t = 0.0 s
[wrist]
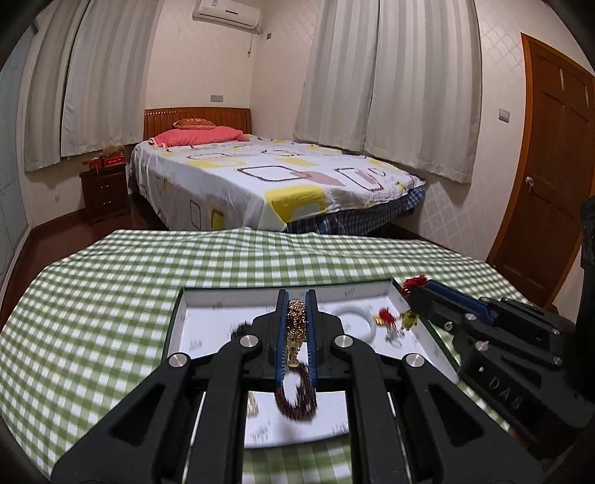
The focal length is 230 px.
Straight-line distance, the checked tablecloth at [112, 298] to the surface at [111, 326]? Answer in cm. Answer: 6.5 cm
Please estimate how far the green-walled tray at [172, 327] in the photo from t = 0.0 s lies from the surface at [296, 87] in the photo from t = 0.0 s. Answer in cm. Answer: 249.1 cm
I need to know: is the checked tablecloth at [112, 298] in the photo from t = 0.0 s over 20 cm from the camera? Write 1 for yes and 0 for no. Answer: 1
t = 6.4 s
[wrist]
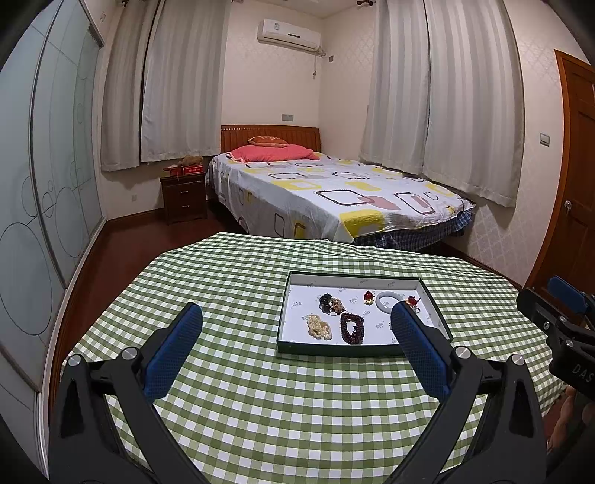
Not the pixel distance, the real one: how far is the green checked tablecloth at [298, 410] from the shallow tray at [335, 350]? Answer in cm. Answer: 11.8 cm
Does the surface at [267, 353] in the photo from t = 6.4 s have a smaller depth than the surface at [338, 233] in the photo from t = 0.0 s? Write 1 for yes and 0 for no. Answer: 1
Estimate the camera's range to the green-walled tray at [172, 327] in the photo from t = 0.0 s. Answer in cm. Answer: 22.8 cm
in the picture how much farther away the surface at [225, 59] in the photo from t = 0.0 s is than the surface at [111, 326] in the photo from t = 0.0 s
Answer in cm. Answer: 176.8 cm
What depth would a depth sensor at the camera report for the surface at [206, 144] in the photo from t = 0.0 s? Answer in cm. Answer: 177.4 cm
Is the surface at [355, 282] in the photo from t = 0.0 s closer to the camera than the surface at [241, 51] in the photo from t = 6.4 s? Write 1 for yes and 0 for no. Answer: 1
